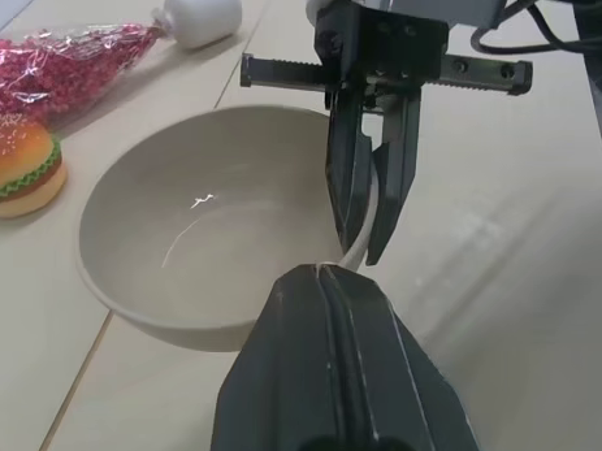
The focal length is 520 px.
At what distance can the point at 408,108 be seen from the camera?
21.6cm

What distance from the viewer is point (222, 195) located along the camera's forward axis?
9.74 inches

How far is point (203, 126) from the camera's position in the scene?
23.7 centimetres

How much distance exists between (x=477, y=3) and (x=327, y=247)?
4.19 inches

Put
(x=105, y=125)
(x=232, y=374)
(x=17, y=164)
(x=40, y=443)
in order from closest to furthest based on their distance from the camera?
(x=232, y=374) → (x=40, y=443) → (x=17, y=164) → (x=105, y=125)

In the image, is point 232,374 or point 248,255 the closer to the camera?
point 232,374

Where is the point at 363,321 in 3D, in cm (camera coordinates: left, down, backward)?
(-0.8, 1.3, -7.0)

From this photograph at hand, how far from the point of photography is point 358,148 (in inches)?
8.42

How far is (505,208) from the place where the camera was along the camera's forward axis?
43.1 centimetres

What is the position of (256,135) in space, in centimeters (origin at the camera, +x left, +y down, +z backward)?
(2.1, -4.1, -23.9)

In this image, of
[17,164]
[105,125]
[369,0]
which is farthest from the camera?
[105,125]

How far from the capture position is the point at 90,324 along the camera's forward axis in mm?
391

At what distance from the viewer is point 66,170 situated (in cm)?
51.1

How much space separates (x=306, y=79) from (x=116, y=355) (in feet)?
0.840

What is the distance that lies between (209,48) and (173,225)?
466 mm

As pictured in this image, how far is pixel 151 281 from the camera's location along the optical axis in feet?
0.706

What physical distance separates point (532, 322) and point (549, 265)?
0.177 ft

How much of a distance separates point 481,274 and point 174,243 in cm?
25.2

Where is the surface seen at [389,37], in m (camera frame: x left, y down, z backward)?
(-0.033, -0.070, -0.194)

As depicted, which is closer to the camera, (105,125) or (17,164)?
(17,164)

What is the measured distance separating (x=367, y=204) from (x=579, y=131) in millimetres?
367

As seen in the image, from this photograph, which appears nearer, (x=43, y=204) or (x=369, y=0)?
(x=369, y=0)

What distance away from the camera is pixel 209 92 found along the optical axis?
586 millimetres
